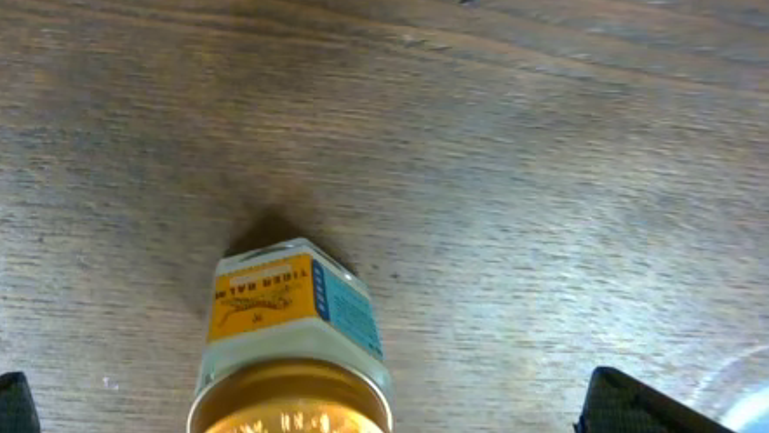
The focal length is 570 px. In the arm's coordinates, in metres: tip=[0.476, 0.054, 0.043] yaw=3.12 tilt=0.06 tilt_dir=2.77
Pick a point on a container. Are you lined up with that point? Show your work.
Container: pixel (291, 423)
Where the gripper would land: (308, 375)
Offset right in the image ≈ -0.003 m
Offset up in the image ≈ -0.005 m
Image right, in the arm's axes = (cos(yaw), sin(yaw)) = (cos(3.12), sin(3.12)) = (-1.000, 0.022)
Image up, in the arm's axes = (-sin(yaw), cos(yaw)) = (-0.022, -1.000)
Move = offset right × image right + offset up × image up = -0.003 × (-1.000, 0.022) + (-0.005) × (-0.022, -1.000) = (0.003, 0.005) m
Target = tip + move = (0.476, 0.054) + (0.003, 0.005) = (0.479, 0.059) m
Distance to move = √(0.003² + 0.005²) = 0.006 m
Lined up (within 0.02 m)? 0.006 < 0.02, so yes
